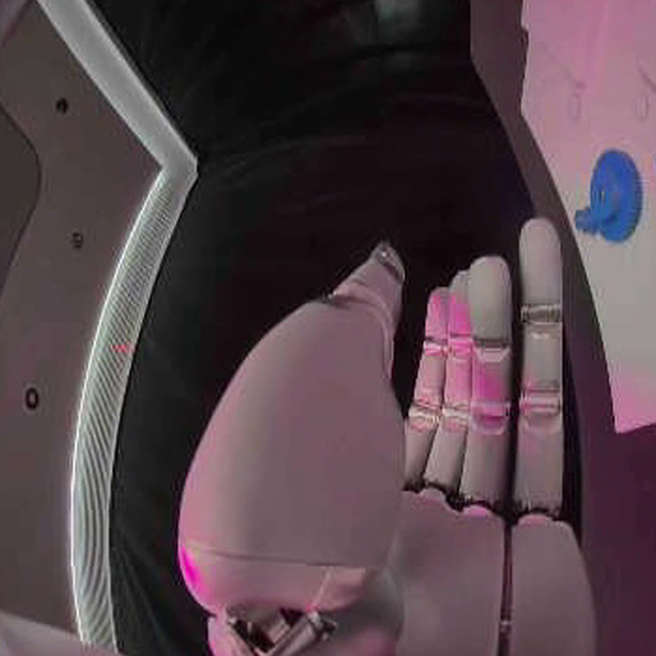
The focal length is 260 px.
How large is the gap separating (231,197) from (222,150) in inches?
21.16

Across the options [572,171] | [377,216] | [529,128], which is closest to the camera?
[572,171]

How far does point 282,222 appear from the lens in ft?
2.974

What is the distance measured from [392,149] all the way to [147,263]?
1.397 meters

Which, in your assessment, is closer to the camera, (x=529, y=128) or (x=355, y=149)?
(x=529, y=128)

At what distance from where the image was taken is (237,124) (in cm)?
130.1

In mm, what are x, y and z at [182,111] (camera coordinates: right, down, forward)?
(-928, -1052, 1244)

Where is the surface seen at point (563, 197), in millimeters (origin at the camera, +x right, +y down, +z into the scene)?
(244, -118, 182)

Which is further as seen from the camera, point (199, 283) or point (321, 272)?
point (199, 283)

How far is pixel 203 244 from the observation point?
1.151m

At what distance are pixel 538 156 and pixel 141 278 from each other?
170.8 cm

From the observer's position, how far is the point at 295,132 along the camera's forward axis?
42.80 inches

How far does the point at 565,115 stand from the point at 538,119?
6.8 centimetres

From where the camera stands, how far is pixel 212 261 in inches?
41.70

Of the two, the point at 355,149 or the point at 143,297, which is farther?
the point at 143,297

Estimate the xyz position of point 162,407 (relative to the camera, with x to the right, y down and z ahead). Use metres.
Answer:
(-0.719, 0.259, 0.959)

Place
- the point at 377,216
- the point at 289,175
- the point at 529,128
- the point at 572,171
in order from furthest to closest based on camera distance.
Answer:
1. the point at 289,175
2. the point at 377,216
3. the point at 529,128
4. the point at 572,171

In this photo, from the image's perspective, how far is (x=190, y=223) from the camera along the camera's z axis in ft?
4.329

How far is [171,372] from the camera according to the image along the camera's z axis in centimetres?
98.4

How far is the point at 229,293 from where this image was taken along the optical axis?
926 mm

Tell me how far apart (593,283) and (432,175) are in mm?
621

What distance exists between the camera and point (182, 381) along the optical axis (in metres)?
0.927

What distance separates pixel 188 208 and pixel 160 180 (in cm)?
24.3
